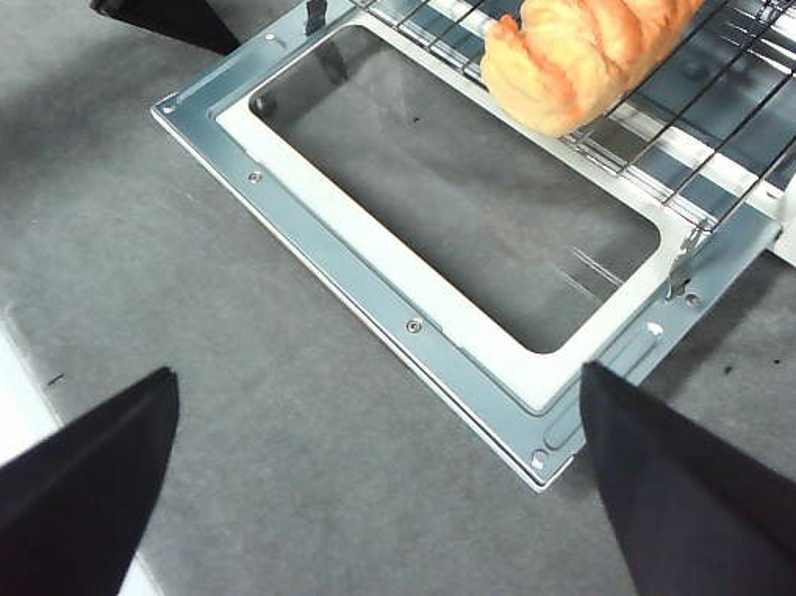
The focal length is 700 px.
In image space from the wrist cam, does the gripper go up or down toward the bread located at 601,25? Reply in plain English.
Up, in the image.
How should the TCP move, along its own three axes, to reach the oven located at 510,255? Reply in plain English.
Move 7.0 cm to the right, 8.2 cm down and 23.6 cm forward.
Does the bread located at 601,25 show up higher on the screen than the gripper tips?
Yes.
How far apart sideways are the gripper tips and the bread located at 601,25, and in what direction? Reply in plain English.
Approximately 9.3 cm to the right.
